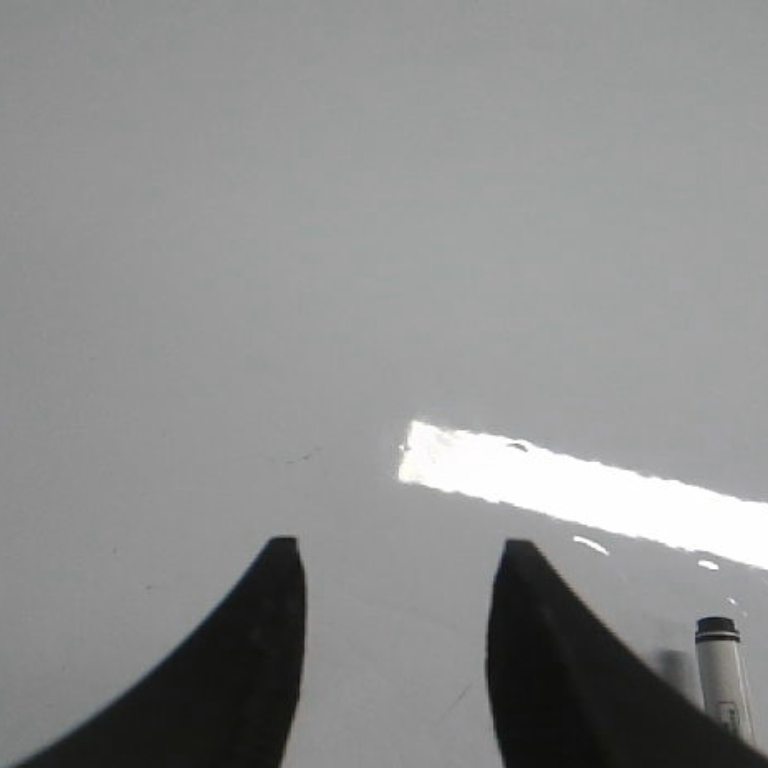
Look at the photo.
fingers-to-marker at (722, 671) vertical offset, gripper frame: 12.8 cm down
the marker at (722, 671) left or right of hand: Right
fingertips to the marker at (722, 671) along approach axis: 13.2 cm
